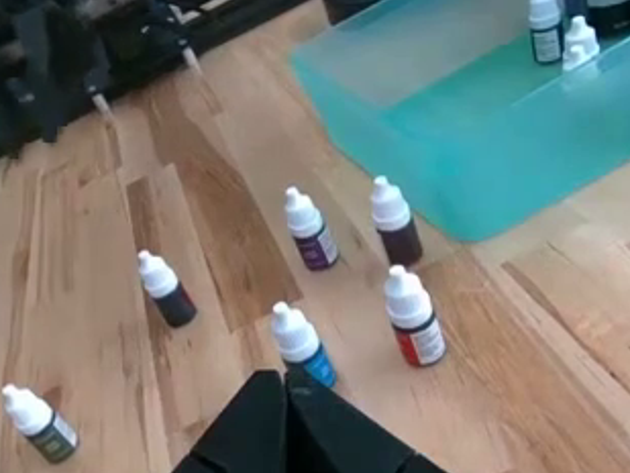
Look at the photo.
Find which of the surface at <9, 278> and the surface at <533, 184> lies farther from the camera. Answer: surface at <9, 278>
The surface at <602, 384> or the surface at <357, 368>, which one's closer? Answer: surface at <602, 384>
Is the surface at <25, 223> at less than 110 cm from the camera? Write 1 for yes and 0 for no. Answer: 1
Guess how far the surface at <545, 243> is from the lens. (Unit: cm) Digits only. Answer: 32
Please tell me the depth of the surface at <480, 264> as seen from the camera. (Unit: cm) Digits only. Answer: 33
